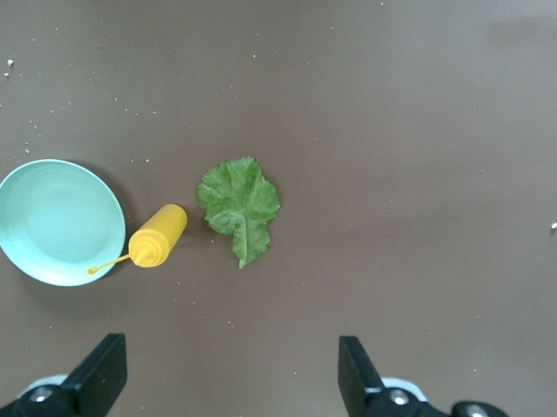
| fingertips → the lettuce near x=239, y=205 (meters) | 0.391 |
